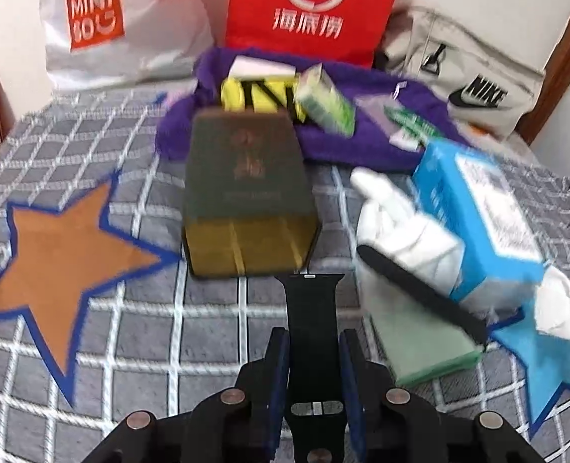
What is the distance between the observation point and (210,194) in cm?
17.1

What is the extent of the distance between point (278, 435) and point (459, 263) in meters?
0.196

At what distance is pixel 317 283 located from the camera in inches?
5.30

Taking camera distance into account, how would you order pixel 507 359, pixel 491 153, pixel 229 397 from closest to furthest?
pixel 229 397
pixel 507 359
pixel 491 153

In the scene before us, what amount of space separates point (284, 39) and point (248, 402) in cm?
45.5

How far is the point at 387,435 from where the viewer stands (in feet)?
0.206

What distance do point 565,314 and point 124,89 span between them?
0.511m

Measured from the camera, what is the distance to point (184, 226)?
6.36 inches

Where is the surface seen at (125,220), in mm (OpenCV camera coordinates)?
(-125, -11, 220)

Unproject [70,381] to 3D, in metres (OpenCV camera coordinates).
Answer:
(-0.138, 0.089, 0.142)

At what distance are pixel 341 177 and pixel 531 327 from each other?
0.791 ft

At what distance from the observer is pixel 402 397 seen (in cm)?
7.2

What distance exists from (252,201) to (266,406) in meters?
0.117

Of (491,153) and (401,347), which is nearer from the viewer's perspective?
(401,347)

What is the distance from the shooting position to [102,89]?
343 millimetres

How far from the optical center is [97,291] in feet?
0.602

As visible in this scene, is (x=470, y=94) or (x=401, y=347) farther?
(x=470, y=94)

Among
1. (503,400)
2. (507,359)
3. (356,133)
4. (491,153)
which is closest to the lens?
(503,400)

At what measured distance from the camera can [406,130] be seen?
0.359 metres

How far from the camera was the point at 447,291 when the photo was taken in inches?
8.61

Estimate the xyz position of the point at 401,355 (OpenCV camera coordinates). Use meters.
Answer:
(0.078, 0.083, 0.185)

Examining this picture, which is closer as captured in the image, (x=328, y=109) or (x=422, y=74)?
(x=328, y=109)

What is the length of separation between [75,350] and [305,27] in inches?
17.94
